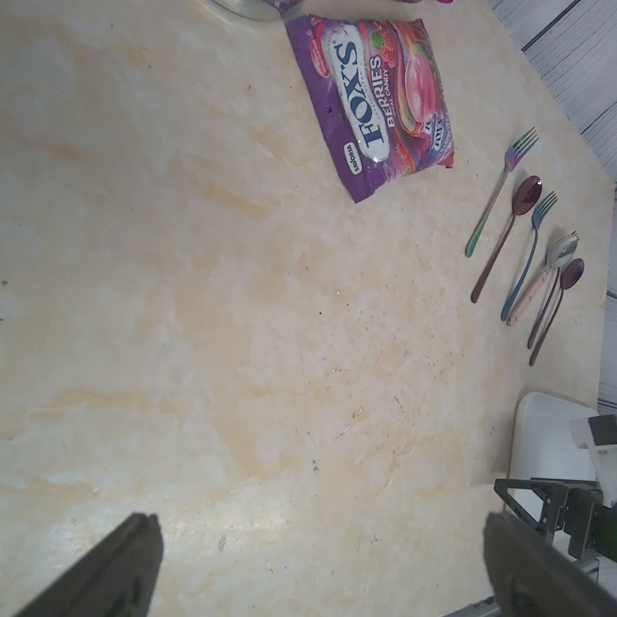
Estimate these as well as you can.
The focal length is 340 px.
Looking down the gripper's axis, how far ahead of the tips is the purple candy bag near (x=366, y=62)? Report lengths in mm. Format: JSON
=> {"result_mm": 268}
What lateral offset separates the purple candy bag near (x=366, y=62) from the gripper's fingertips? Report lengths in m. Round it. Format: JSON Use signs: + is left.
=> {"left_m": -0.05}
